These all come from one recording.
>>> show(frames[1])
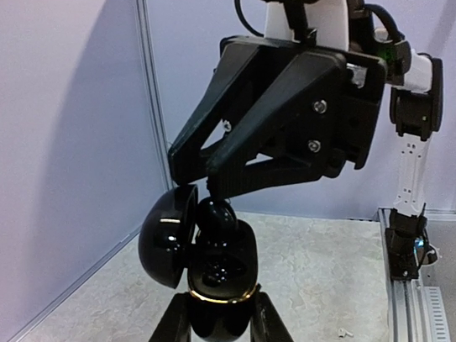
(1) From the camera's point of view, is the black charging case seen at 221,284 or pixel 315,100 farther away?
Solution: pixel 315,100
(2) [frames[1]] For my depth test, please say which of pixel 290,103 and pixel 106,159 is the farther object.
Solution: pixel 106,159
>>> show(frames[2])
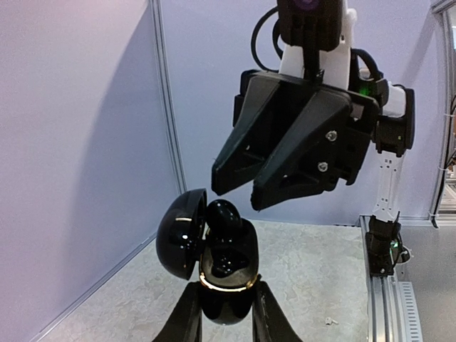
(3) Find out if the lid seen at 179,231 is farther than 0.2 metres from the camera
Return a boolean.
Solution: false
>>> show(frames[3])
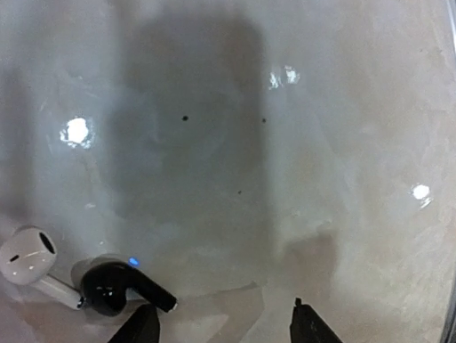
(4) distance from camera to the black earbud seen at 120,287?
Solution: 0.086 metres
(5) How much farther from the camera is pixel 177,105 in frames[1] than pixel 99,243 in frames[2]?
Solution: 0.286 metres
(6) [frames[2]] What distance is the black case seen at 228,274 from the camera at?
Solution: 0.086 metres
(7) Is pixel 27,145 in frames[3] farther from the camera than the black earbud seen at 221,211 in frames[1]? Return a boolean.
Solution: false
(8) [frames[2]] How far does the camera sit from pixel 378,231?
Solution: 0.529 metres
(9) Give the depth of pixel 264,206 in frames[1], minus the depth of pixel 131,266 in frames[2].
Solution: 0.255 metres
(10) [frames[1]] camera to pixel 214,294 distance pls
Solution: 0.079 metres
